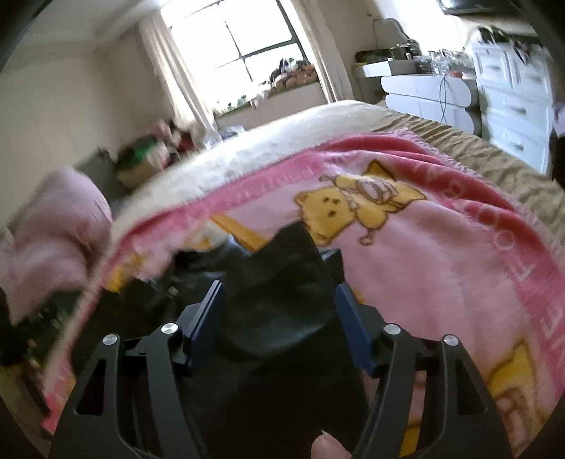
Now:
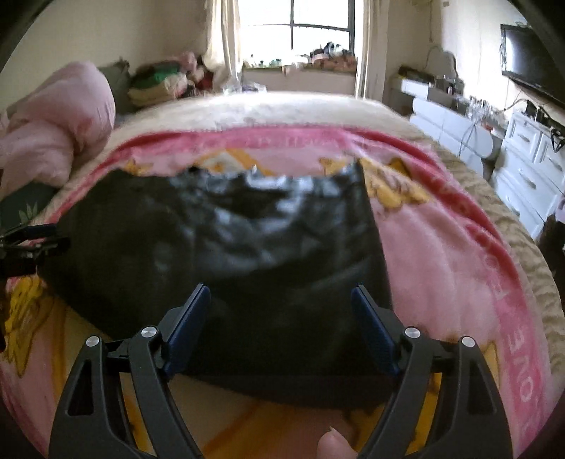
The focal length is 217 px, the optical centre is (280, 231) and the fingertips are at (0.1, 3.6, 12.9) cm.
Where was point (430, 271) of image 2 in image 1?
[430, 292]
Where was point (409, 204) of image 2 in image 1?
[395, 213]
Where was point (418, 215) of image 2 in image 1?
[408, 222]
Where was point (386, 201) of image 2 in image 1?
[369, 220]
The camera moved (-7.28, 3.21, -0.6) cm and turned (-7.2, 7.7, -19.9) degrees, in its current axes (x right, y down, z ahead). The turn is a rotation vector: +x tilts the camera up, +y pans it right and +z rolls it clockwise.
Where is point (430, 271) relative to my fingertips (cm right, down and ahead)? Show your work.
Match in image 1: (430, 292)
Lens distortion: too large to triangulate
Depth ≈ 20.0 cm
Right of the camera ≈ 16.9 cm
Down from the camera ≈ 4.5 cm
From the fingertips = (right, down, depth) - fingertips = (16.9, 4.5, 20.0) - (0.1, 3.6, 12.9) = (16.8, 0.9, 7.1) cm
Between the fingers? no
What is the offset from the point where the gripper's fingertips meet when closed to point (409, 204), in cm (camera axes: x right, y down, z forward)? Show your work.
Match in image 1: (395, 213)
Lens distortion: too large to triangulate
Depth ≈ 29.2 cm
Right of the camera ≈ 19.9 cm
Down from the camera ≈ -4.2 cm
From the fingertips = (right, down, depth) - fingertips = (19.9, -4.2, 29.2) - (0.1, 3.6, 12.9) = (19.8, -7.8, 16.3) cm
Between the fingers? no
